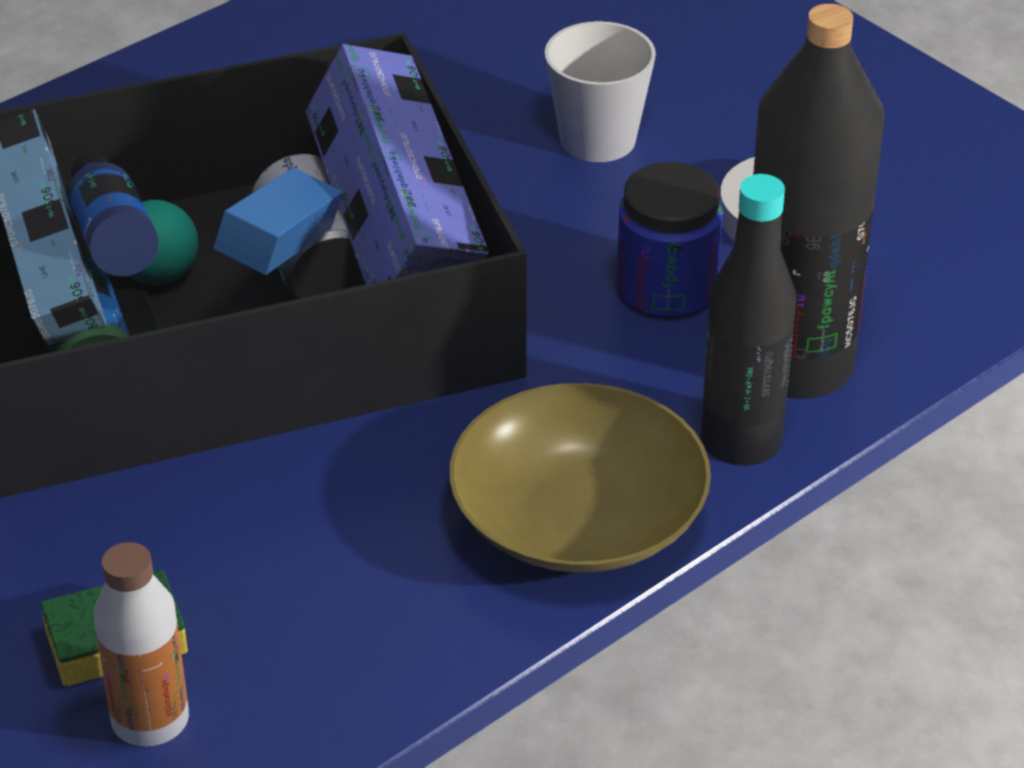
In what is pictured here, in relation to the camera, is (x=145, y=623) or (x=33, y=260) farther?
(x=33, y=260)

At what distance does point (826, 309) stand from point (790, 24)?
1.656 ft

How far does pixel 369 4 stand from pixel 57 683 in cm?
82.9

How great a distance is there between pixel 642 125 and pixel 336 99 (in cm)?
31.3

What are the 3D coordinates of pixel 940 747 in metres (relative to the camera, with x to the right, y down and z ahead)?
(0.444, 0.377, 2.585)

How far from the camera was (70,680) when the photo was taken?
5.417 ft

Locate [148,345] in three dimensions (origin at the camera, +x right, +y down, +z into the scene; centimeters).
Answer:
(-25.4, -2.7, 174.2)

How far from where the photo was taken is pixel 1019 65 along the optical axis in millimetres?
3498

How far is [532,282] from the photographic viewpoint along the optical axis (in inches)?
77.45

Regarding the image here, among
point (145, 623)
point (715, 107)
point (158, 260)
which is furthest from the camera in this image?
point (715, 107)

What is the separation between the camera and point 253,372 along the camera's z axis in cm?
179.0

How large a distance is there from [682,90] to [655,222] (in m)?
0.318

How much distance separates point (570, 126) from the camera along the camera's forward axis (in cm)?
206.4

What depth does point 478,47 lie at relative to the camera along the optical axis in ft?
7.248

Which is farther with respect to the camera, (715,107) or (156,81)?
(715,107)

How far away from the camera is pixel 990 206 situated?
2.039m

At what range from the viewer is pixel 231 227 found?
1794 mm
